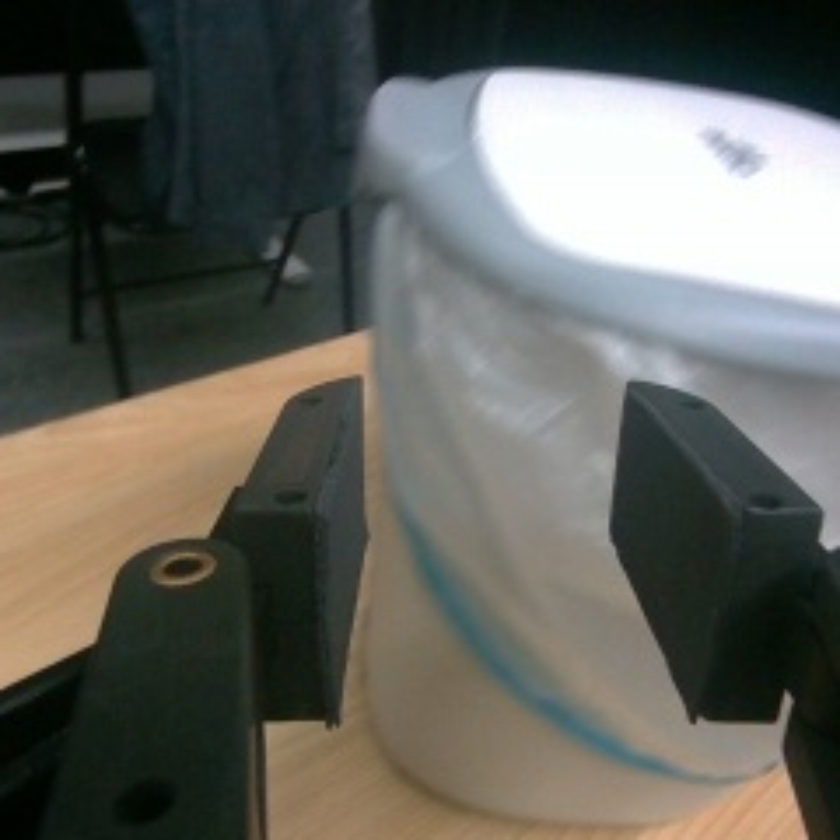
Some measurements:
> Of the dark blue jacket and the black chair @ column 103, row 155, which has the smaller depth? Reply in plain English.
Measured from the camera, the closer of the dark blue jacket and the black chair @ column 103, row 155 is the dark blue jacket.
